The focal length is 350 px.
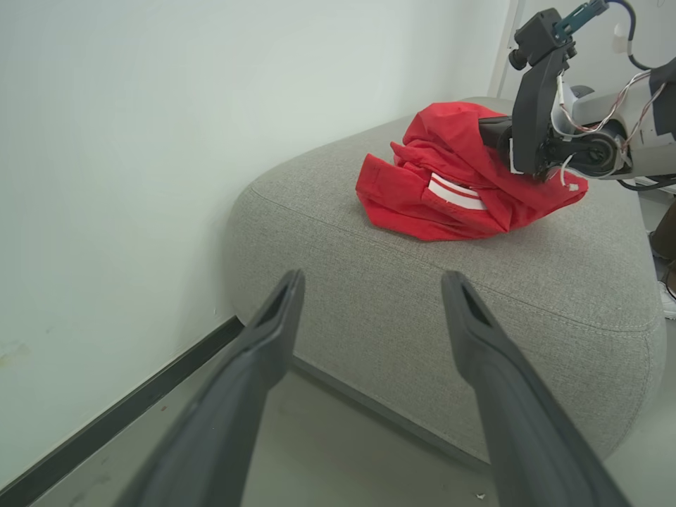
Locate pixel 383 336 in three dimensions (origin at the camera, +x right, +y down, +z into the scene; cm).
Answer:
(5.3, 9.5, 38.8)

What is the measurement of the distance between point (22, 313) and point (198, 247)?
21.4 centimetres

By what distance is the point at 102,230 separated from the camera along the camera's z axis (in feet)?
1.330

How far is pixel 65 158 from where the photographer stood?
0.352 meters

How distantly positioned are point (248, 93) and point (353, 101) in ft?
0.910

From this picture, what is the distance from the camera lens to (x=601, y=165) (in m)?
0.266

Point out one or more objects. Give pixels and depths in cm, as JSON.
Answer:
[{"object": "white wall", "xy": [61, 140], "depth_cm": 34.4}, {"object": "clothing", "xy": [455, 177], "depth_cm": 33.9}, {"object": "grey seat", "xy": [554, 282], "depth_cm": 32.2}]

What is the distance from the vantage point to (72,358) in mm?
424

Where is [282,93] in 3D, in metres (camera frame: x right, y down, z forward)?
(-0.085, -0.252, 0.556)

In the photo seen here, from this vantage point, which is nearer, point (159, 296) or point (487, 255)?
point (487, 255)

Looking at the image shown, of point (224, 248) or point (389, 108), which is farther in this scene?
point (389, 108)

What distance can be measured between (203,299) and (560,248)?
1.694 feet

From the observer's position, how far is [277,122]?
568mm

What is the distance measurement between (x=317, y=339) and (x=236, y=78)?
1.199 feet

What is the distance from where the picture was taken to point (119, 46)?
0.356 metres

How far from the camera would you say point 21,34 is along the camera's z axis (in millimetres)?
292

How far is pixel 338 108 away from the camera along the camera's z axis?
68.5cm

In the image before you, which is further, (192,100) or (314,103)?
(314,103)
